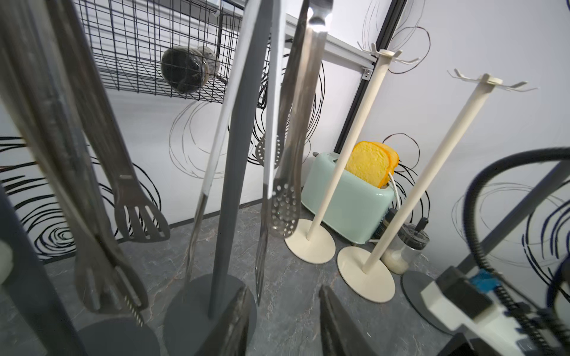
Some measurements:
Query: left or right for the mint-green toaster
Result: right
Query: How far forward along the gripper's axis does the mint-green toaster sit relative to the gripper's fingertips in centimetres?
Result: ~35 centimeters
